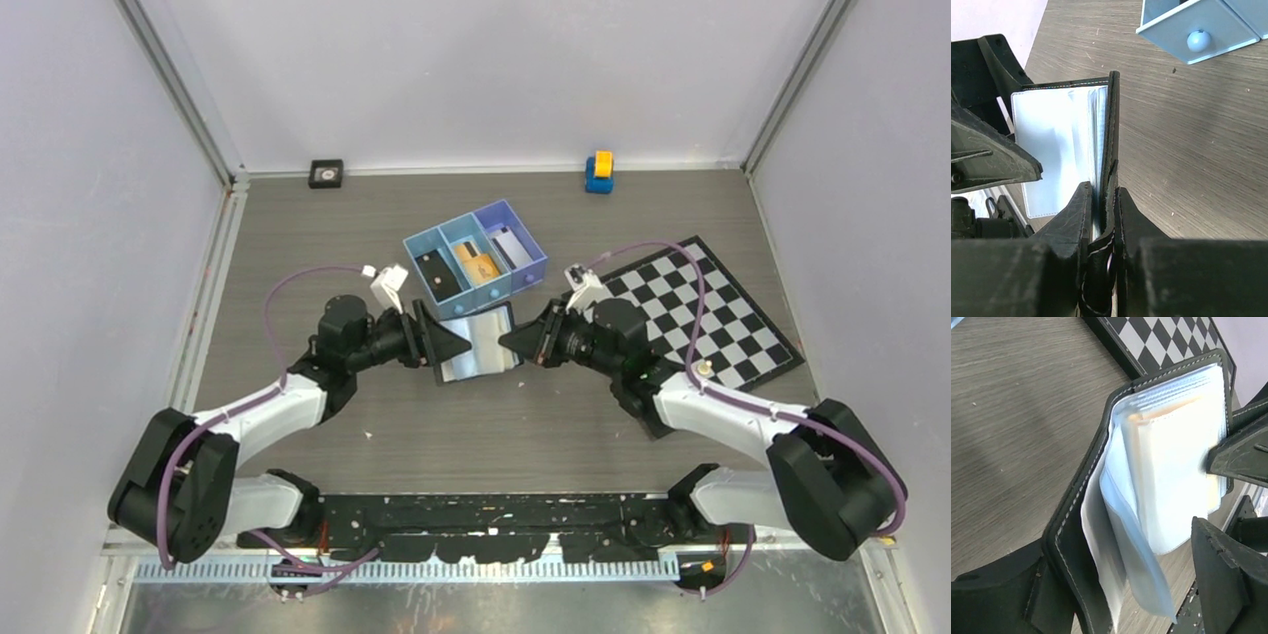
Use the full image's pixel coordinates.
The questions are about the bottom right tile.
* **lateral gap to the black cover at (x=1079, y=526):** left: 2.0 centimetres
